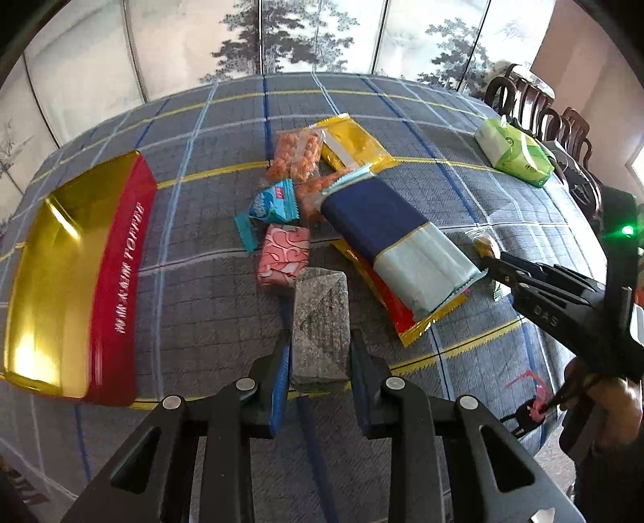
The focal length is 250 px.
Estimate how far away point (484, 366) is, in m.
0.157
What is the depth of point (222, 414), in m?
0.062
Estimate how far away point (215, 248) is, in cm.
18.7
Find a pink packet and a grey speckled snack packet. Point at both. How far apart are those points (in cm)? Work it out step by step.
Pink packet: at (283, 255), depth ≈ 16.1 cm
Grey speckled snack packet: at (319, 322), depth ≈ 11.6 cm
Offset in the image plane ≈ 4.2 cm
Depth offset = 16.1 - 11.6 = 4.5 cm
Distance = √(offset in the image plane² + depth offset²) = √(4.2² + 4.5²) = 6.2 cm
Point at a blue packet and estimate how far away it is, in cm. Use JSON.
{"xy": [269, 207], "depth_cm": 17.2}
